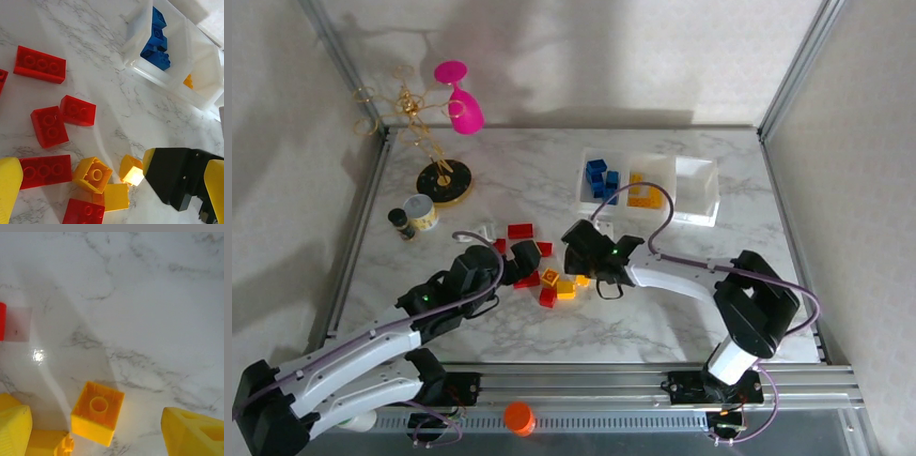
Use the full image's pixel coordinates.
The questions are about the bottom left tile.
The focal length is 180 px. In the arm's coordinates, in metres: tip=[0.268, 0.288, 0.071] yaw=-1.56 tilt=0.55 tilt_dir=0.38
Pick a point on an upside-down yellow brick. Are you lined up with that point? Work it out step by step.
Upside-down yellow brick: at (96, 411)
Spot straight below the gripper: (109, 400)
Error right in the picture ≈ -0.008 m
Error up in the picture ≈ -0.007 m
Picture right, in the arm's axes = (cos(yaw), sin(yaw)) = (cos(-1.56), sin(-1.56)) = (0.011, -1.000)
Picture up, in the arm's axes = (-sin(yaw), cos(yaw)) = (1.000, 0.011)
Move = error right × picture right + error up × picture up = -0.008 × (0.011, -1.000) + (-0.007) × (1.000, 0.011) = (-0.007, 0.008) m
Target = tip + move = (0.268, 0.288) + (-0.007, 0.008) = (0.261, 0.296) m
Length of the move = √((-0.007)² + 0.008²) = 0.011 m
Lined up (within 0.02 m)? 0.011 < 0.02, so yes
